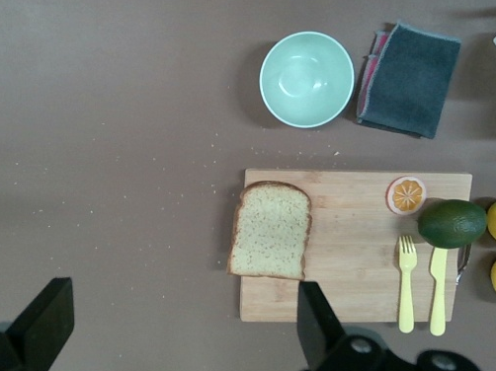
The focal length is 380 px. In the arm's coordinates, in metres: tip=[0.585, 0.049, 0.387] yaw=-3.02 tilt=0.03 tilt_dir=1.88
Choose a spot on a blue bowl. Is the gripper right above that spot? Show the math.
Blue bowl: pixel (306, 74)
Spot straight below the gripper: (201, 152)
Offset right in the picture ≈ 0.144 m
Offset up in the picture ≈ 0.107 m
Picture right, in the arm's axes = (cos(yaw), sin(yaw)) = (cos(-3.02), sin(-3.02)) = (-0.993, -0.121)
Picture up, in the arm's axes = (-sin(yaw), cos(yaw)) = (0.121, -0.993)
Move = offset right × picture right + offset up × picture up = 0.144 × (-0.993, -0.121) + 0.107 × (0.121, -0.993) = (-0.130, -0.124) m
Target = tip + move = (0.585, 0.049) + (-0.130, -0.124) = (0.455, -0.075) m
Distance to move = √((-0.130)² + (-0.124)²) = 0.180 m
Lined up (within 0.02 m)? 0.180 ≥ 0.02, so no
